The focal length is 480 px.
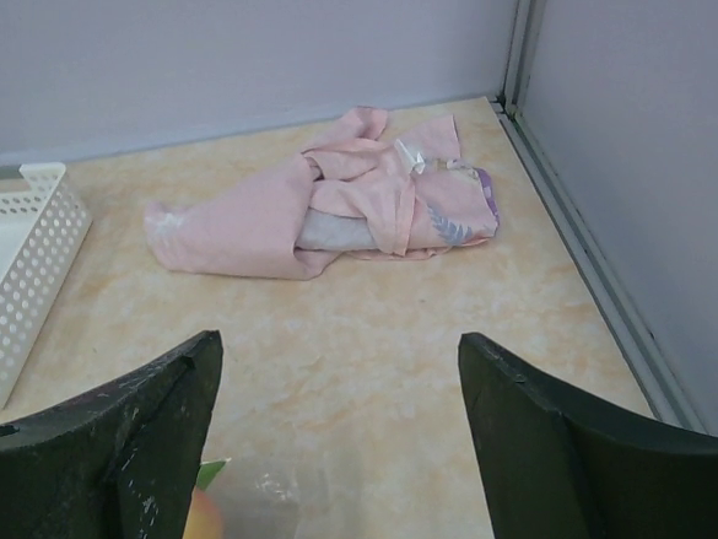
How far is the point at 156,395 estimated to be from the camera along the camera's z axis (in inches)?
3.85

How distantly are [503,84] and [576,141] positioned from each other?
0.204 metres

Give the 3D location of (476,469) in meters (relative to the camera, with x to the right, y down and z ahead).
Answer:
(0.098, 0.166, 0.395)

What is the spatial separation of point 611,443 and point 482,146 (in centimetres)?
62.8

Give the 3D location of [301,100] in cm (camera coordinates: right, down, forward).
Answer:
(-8.7, -25.3, 72.2)

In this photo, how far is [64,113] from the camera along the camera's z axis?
2.256 feet

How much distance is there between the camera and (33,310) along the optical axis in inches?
20.00

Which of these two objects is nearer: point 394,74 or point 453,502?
point 453,502

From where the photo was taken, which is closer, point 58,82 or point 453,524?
point 453,524

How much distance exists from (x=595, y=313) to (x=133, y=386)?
1.546 ft

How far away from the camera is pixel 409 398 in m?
0.438

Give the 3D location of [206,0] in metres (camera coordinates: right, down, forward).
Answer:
(-0.191, -0.336, 0.600)

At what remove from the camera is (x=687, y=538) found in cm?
5.6

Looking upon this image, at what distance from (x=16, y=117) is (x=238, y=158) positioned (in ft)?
1.077

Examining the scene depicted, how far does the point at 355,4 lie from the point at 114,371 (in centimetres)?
53.2

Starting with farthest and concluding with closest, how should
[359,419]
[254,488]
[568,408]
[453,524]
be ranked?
[359,419] → [254,488] → [453,524] → [568,408]

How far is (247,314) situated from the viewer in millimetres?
512

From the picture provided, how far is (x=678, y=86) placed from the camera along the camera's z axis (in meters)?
0.405

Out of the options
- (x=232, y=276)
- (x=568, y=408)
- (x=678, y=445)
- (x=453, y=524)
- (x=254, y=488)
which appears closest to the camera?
(x=678, y=445)

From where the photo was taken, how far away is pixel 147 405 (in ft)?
0.306

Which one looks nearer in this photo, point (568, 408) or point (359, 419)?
point (568, 408)

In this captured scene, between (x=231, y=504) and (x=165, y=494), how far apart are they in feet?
1.096

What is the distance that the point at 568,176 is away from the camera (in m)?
0.614
